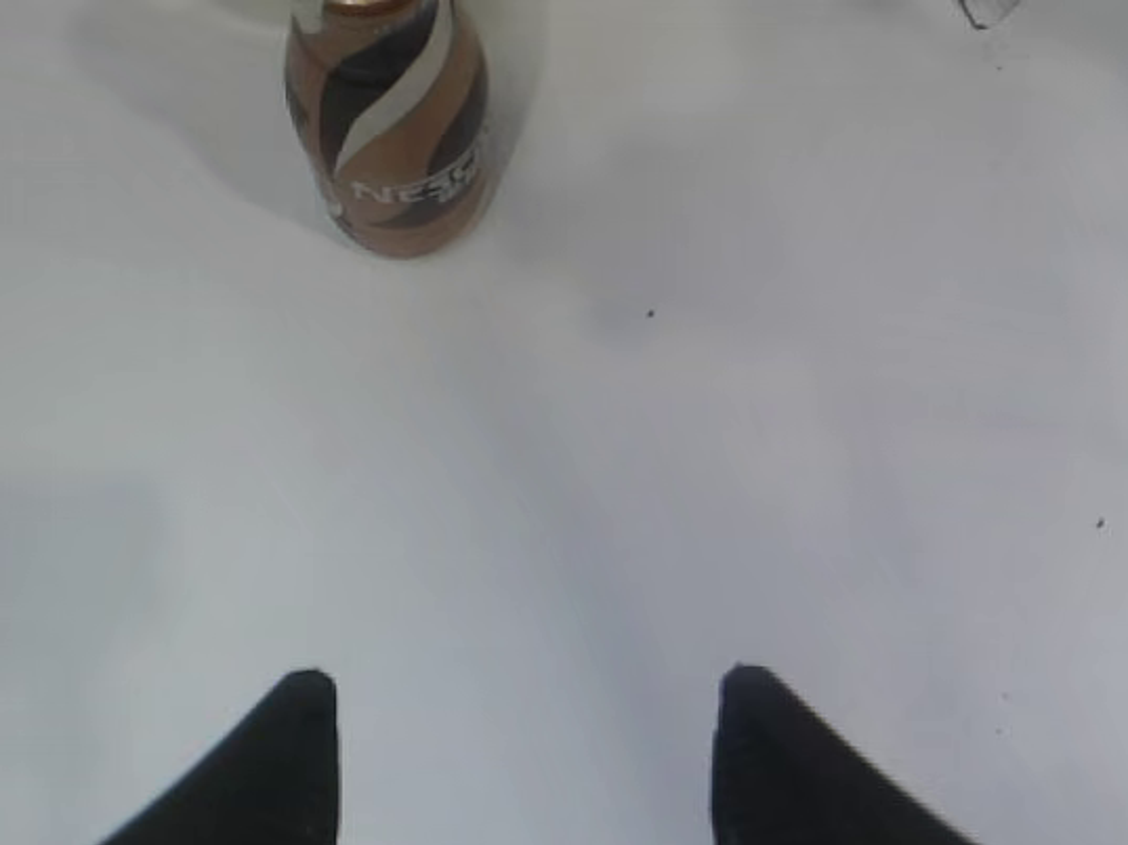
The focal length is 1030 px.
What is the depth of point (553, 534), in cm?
34.9
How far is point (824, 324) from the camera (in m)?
0.36
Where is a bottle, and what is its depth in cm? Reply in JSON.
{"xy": [385, 74], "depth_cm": 25.1}
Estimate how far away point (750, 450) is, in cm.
35.5
